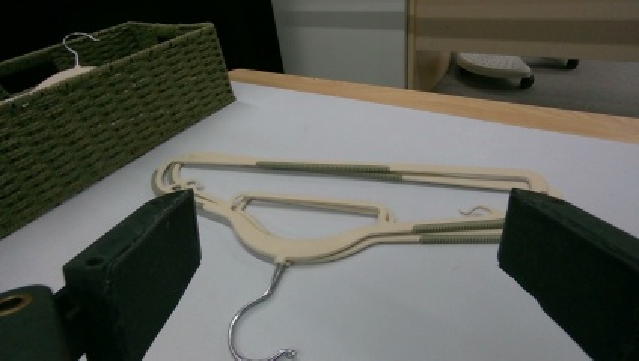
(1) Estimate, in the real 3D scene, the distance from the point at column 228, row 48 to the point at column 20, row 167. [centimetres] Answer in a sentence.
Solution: The distance separating the point at column 228, row 48 and the point at column 20, row 167 is roughly 116.6 centimeters.
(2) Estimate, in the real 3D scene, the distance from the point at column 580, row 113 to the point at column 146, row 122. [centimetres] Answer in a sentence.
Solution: The distance separating the point at column 580, row 113 and the point at column 146, row 122 is roughly 55.7 centimeters.
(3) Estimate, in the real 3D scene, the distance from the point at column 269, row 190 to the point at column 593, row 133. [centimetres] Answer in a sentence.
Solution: The distance separating the point at column 269, row 190 and the point at column 593, row 133 is roughly 37.3 centimeters.
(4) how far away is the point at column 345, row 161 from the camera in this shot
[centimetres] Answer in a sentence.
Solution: From the lens, the point at column 345, row 161 is about 36.5 centimeters away.
